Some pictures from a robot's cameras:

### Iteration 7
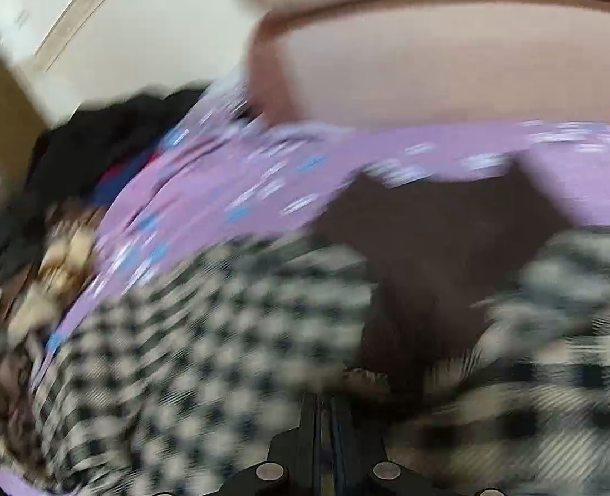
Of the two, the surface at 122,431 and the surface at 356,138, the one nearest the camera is the surface at 122,431.
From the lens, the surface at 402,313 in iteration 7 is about 18.4 cm away.

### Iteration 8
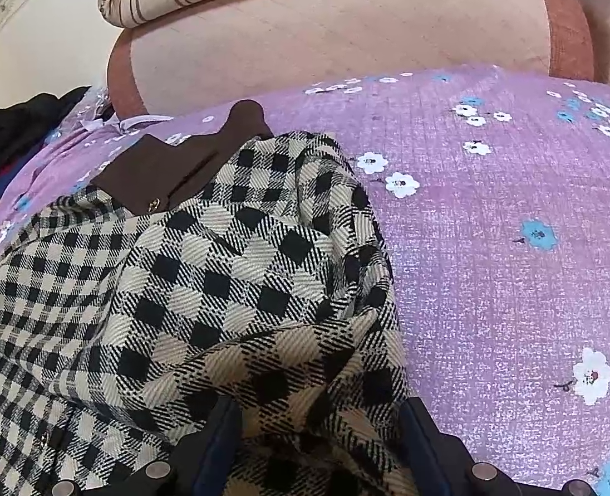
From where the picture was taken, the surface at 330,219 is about 17.7 cm away.
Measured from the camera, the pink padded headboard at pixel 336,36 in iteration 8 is 40.7 cm away.
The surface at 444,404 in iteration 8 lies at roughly 12.1 cm from the camera.
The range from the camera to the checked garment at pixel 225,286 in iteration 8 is 15.2 cm.
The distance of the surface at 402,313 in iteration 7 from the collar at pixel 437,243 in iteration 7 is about 5.5 cm.
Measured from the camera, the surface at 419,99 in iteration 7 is 38.7 cm away.
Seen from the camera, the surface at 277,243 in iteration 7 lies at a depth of 24.1 cm.
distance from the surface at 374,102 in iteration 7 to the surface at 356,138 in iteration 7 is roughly 6.0 cm
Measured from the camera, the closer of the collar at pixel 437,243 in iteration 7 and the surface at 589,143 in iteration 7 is the collar at pixel 437,243 in iteration 7.
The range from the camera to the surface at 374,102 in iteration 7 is 41.4 cm.
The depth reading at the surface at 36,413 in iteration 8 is 15.6 cm.
